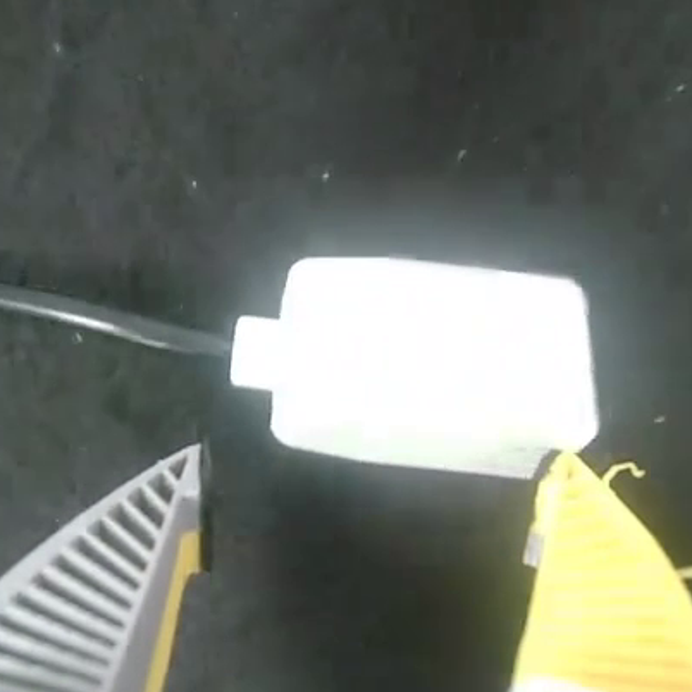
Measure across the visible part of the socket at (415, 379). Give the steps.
Real span: about 3.5 cm
Endpoints: (406, 465), (429, 261)
Apparent span = sqrt((429 - 406)^2 + (465 - 261)^2) = 205 px
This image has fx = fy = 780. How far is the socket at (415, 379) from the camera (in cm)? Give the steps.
Distance = focal length * real span / apparent span = 780 * 3.5 / 205 = 13.3 cm
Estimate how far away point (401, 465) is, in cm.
14.0
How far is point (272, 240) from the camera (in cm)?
15.6
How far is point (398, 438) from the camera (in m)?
0.132
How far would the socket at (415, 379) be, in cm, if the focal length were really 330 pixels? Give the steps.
Distance = focal length * real span / apparent span = 330 * 3.5 / 205 = 5.6 cm
